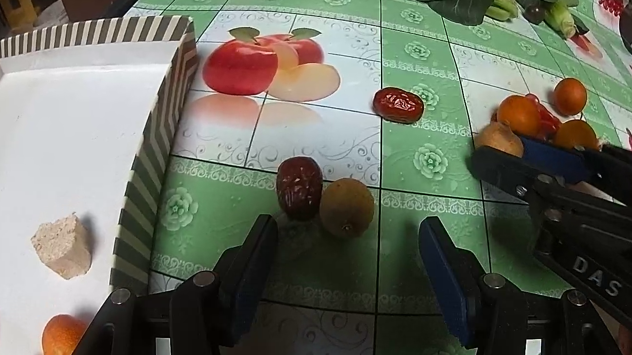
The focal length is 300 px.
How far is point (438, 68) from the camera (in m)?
0.20
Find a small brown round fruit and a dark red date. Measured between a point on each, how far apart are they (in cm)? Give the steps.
Small brown round fruit: pixel (346, 209), depth ≈ 11.8 cm
Dark red date: pixel (395, 104), depth ≈ 16.0 cm
Gap in the image plane ≈ 5.5 cm
Depth gap = 16.0 − 11.8 = 4.2 cm
Total distance = √(gap in the image plane² + depth gap²) = √(5.5² + 4.2²) = 6.9 cm
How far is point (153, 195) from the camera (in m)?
0.11
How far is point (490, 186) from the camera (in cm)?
15.5
